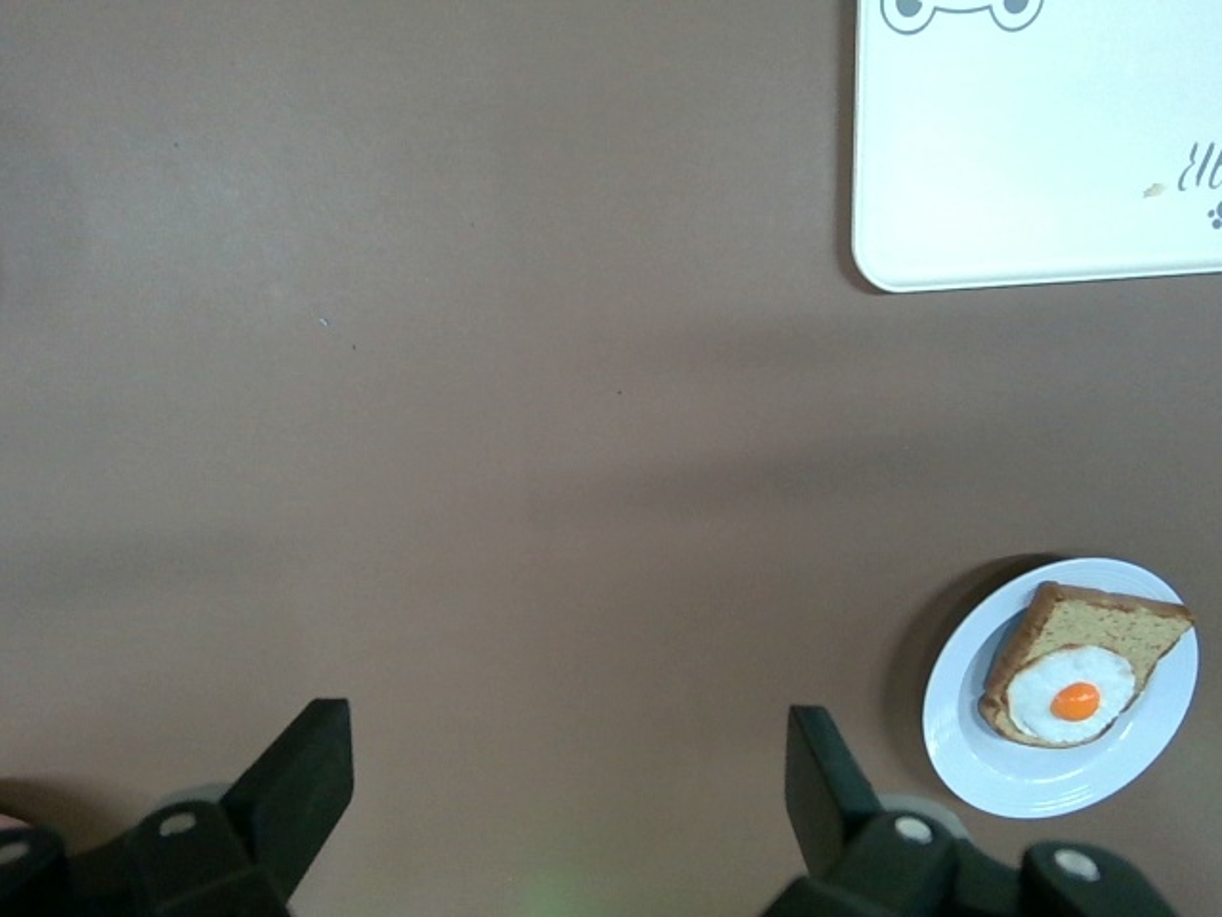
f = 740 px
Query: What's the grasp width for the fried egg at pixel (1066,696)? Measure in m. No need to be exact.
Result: about 0.09 metres
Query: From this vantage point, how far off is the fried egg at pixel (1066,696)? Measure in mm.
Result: about 539 millimetres
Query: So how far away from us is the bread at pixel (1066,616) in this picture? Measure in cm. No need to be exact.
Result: about 52 centimetres
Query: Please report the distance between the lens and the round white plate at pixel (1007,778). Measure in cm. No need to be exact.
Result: about 57 centimetres
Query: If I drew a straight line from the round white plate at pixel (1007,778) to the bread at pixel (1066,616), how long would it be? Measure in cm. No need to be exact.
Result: about 15 centimetres
